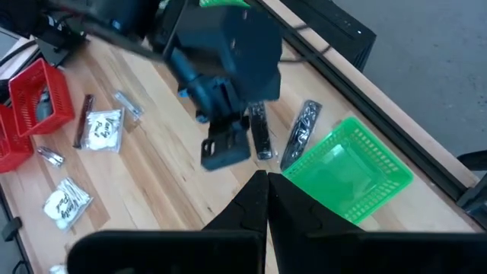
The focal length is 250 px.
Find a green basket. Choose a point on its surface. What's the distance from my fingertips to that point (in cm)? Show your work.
Where the fingertips would meet: pixel (267, 180), depth: about 10.9 cm
Green basket: pixel (348, 172), depth: about 38.4 cm
Forward = object depth - fingertip depth = 38.4 - 10.9 = 27.5 cm
Right of the fingertips: about 15.4 cm
Down from the fingertips: about 3.5 cm
Straight-line distance = sqrt(forward^2 + right^2 + down^2) = sqrt(27.5^2 + 15.4^2 + 3.5^2) = 31.7 cm
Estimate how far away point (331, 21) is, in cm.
77.9
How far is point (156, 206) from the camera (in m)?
0.475
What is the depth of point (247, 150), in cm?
27.0
